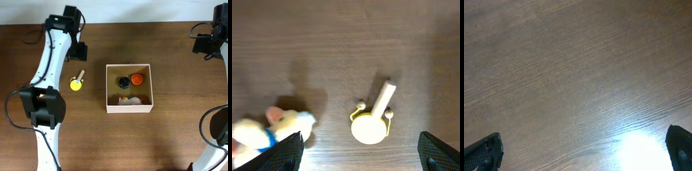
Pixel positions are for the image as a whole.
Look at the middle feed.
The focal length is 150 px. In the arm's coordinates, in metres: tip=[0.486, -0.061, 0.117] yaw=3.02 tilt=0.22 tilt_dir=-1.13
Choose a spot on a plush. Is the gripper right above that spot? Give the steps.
Plush: at (261, 135)
Going straight down, the gripper lands at: (371, 86)
Gap right in the image: about -0.127 m
Gap up in the image: about -0.050 m
Image right, in the arm's axes = (cos(yaw), sin(yaw)) = (cos(3.02), sin(3.02)) = (-0.993, 0.121)
Image up, in the arm's axes = (-sin(yaw), cos(yaw)) = (-0.121, -0.993)
Move = gap right * image right + gap up * image up = -0.127 * (-0.993, 0.121) + (-0.050) * (-0.121, -0.993) = (0.132, 0.034) m
Goal = tip + move = (0.486, -0.061) + (0.132, 0.034) = (0.618, -0.027) m
Distance to move = sqrt(0.132^2 + 0.034^2) = 0.136 m
Lined up (within 0.02 m)? 0.136 >= 0.02, so no
